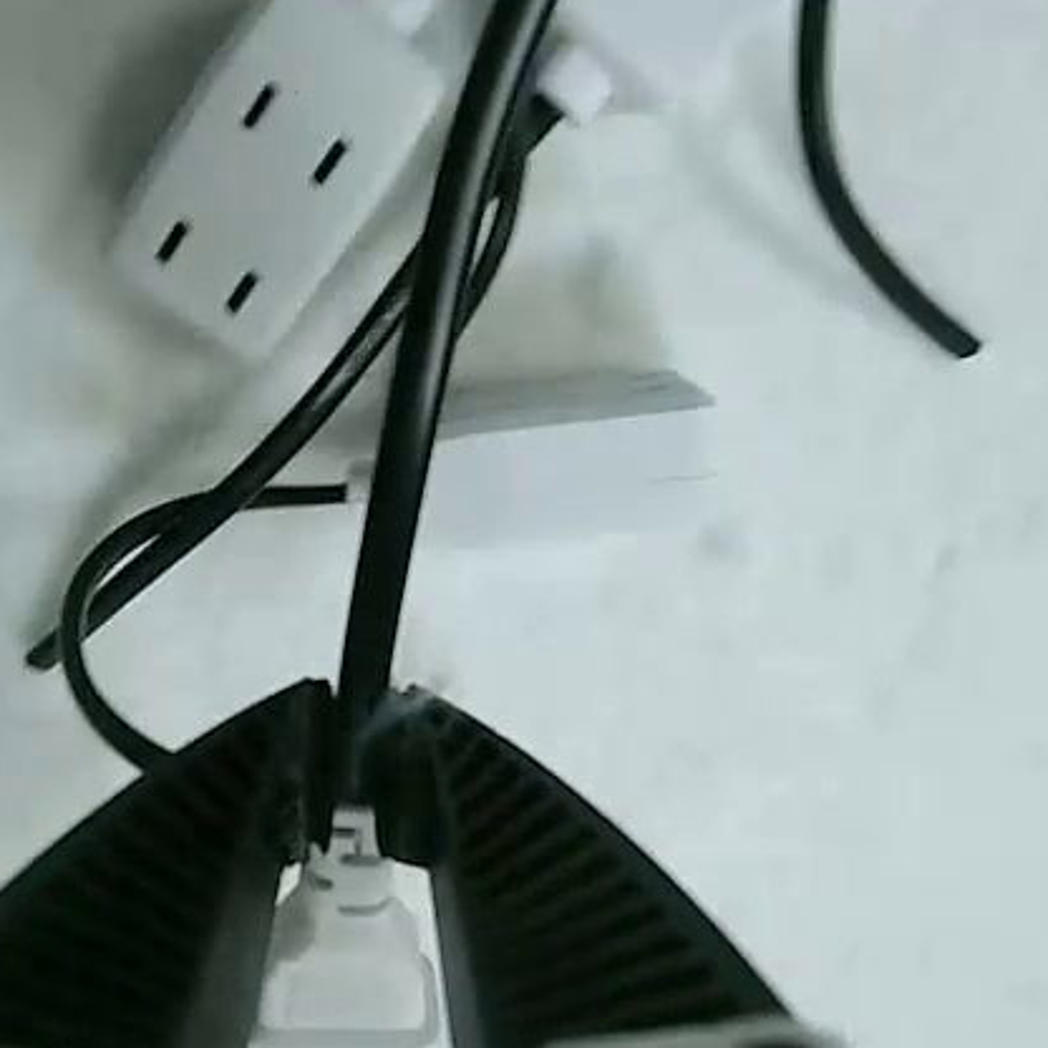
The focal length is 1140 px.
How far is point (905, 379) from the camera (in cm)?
19.6
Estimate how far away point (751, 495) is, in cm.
20.2
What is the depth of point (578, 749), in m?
0.216
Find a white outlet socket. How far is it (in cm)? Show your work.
Pixel: (265, 162)
Endpoints: (189, 96), (365, 222)
Span in the image = √((365 − 189)² + (222 − 96)²) = 216 px
True span ≈ 3.1 cm
Depth = focal length × true span / span in the image = 1140 × 3.1 / 216 = 16.4 cm
